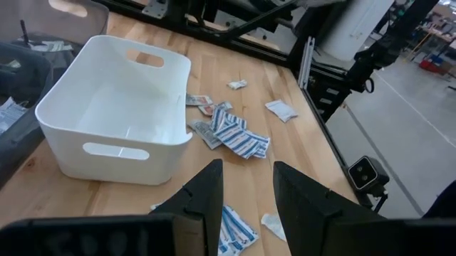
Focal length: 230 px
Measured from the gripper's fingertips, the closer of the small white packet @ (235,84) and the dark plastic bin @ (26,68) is the dark plastic bin.
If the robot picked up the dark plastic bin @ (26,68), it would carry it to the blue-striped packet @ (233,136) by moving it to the right in the frame.
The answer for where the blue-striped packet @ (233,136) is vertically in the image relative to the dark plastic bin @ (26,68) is down.
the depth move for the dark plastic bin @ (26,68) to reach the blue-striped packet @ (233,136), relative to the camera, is farther
